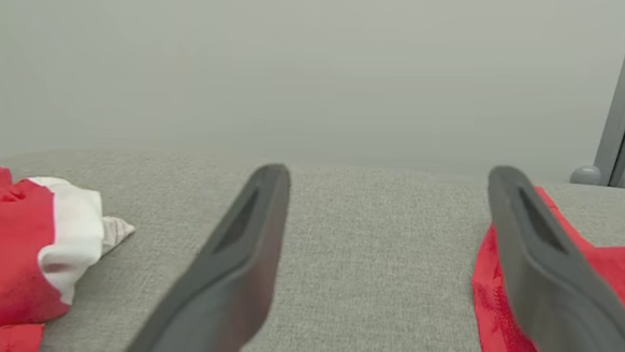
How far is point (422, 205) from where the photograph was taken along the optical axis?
373 millimetres

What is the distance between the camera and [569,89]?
62.7 cm

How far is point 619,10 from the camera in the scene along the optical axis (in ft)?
1.862

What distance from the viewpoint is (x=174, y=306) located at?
0.077 metres

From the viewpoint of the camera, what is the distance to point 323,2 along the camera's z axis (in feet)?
2.101

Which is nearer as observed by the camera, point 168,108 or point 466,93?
point 466,93

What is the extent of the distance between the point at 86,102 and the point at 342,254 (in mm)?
584

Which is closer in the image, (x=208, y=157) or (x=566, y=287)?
(x=566, y=287)

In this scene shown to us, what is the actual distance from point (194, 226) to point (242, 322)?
0.274 meters

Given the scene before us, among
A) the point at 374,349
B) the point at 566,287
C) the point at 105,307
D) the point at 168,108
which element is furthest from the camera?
the point at 168,108

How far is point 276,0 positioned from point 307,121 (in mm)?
165

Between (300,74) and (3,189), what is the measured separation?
16.02 inches

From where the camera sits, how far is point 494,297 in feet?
0.876

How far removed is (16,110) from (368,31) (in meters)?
0.515

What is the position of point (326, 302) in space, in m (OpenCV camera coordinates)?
(0.009, 0.066, 0.281)

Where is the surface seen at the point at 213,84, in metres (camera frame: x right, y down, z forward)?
(-0.128, -0.123, 0.726)

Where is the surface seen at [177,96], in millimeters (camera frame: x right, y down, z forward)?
(-178, -109, 745)

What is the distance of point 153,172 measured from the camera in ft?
1.420

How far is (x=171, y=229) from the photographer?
347 mm

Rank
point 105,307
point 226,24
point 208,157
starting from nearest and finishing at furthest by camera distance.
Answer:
1. point 105,307
2. point 208,157
3. point 226,24

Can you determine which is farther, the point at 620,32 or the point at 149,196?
the point at 620,32

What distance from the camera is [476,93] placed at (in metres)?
0.656

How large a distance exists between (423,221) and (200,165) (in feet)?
0.634
